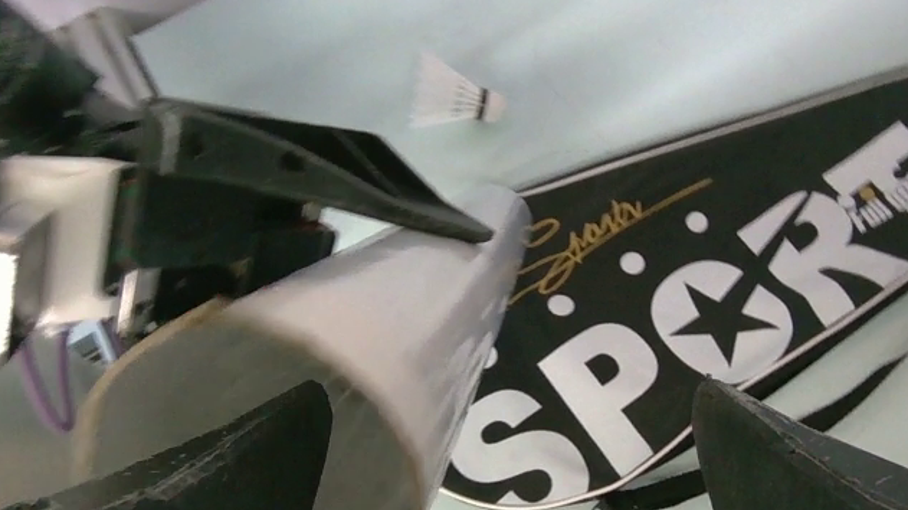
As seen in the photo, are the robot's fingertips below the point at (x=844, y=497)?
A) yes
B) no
B
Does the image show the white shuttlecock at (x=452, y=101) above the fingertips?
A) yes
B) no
A
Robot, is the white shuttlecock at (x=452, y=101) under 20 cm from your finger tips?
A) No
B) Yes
A
